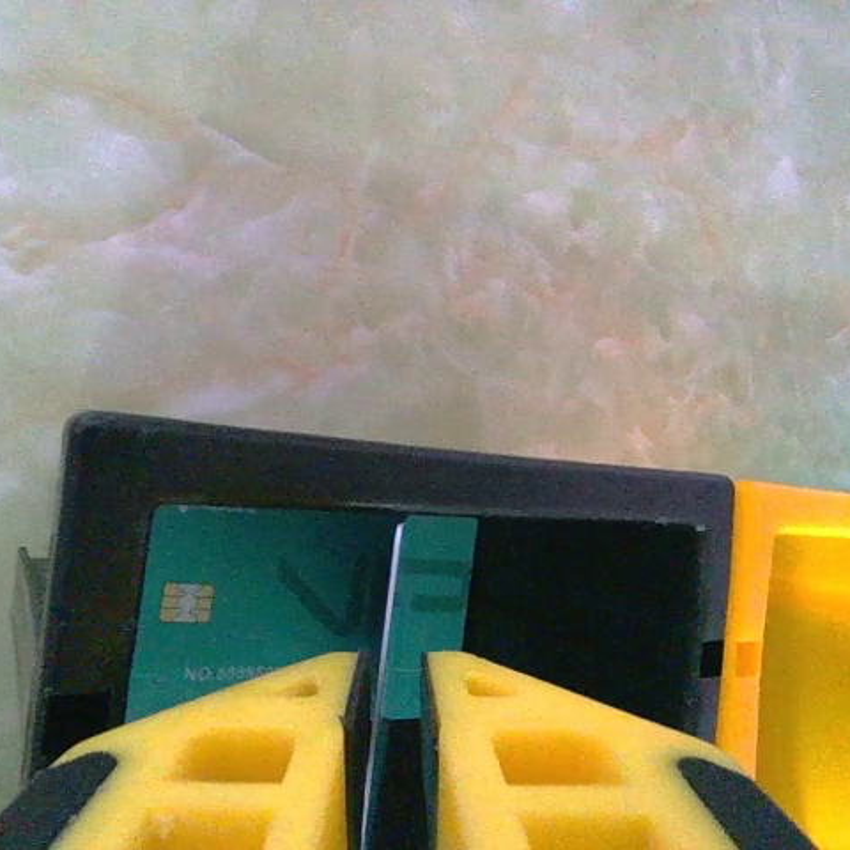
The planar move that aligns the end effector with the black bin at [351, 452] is 0.2in to the left and 0.9in up.
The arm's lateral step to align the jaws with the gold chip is 1.8in to the left.
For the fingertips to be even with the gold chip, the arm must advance 1.6in.
